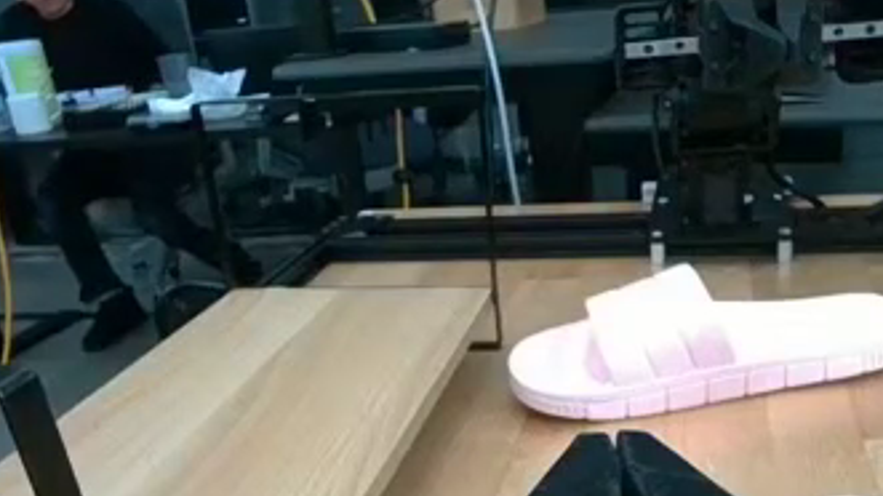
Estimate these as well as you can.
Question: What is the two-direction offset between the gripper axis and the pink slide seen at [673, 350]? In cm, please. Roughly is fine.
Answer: 7 cm to the right, 14 cm down

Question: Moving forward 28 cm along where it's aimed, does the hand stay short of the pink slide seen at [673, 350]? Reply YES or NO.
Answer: YES

